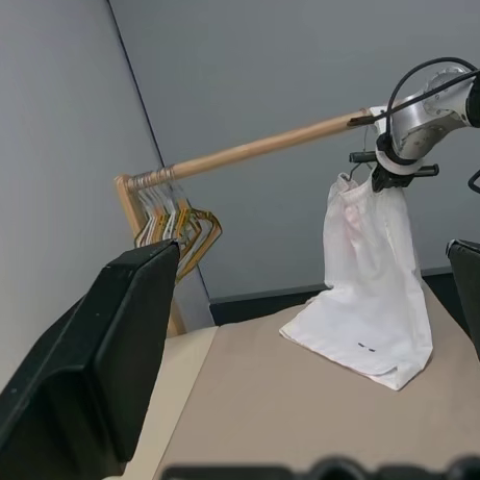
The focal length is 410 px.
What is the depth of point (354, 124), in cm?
62.8
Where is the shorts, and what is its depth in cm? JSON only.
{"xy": [373, 281], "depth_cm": 66.6}
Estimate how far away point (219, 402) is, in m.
0.55
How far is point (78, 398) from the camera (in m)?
0.06
